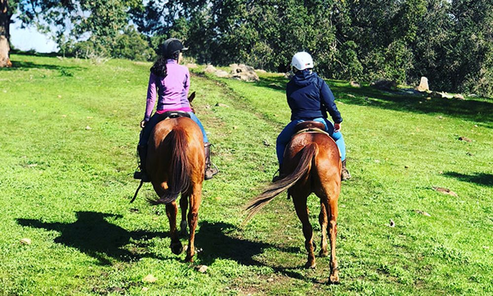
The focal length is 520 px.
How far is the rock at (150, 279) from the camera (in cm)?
739.1
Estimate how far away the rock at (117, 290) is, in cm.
703.5
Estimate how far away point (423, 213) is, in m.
11.297
